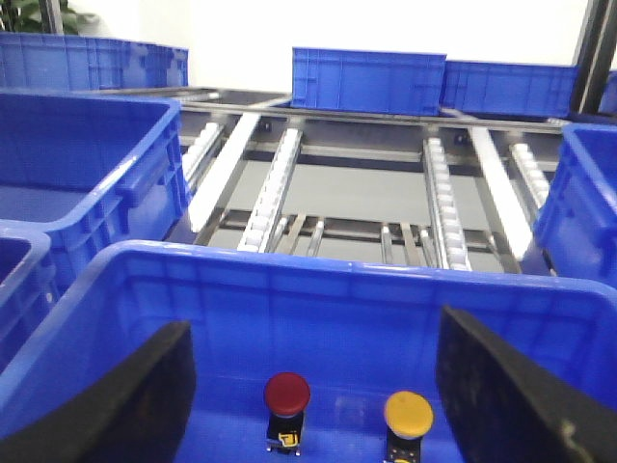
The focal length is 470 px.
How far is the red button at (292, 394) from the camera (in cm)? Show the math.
Actual size ≈ 3.7 cm
Edge pixels: (264, 394), (309, 394)
Size in pixels = 309 - 264 = 45 px
Distance from the camera = focal length * actual size / size in pixels = 470 * 3.7 / 45 = 38.6 cm
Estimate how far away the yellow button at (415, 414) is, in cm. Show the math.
Actual size ≈ 3.7 cm
Edge pixels: (385, 414), (433, 414)
Size in pixels = 433 - 385 = 48 px
Distance from the camera = focal length * actual size / size in pixels = 470 * 3.7 / 48 = 36.2 cm
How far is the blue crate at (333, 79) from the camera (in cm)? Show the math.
Actual size ≈ 39.9 cm
Edge pixels: (293, 78), (441, 85)
Size in pixels = sqrt((441 - 293)^2 + (85 - 78)^2) = 148 px
Distance from the camera = focal length * actual size / size in pixels = 470 * 39.9 / 148 = 126.7 cm
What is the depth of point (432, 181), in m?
0.849
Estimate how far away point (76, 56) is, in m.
1.363
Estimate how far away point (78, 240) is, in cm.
44.7
